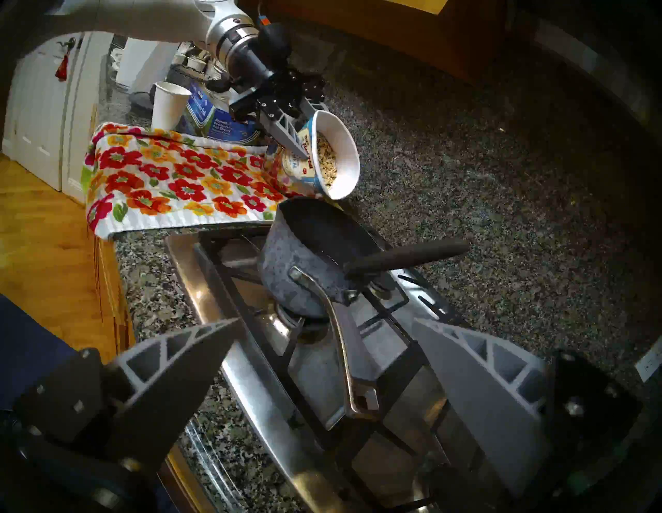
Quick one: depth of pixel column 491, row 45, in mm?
Approximately 448 millimetres.
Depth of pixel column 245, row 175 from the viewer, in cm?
About 58.2 centimetres from the camera.
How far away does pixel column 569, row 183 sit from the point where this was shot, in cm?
Estimated at 43.2 centimetres.
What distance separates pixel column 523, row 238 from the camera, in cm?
Estimated at 50.9 centimetres.
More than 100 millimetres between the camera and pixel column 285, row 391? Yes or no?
yes
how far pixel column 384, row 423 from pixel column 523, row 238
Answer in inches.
Close to 19.5 inches.
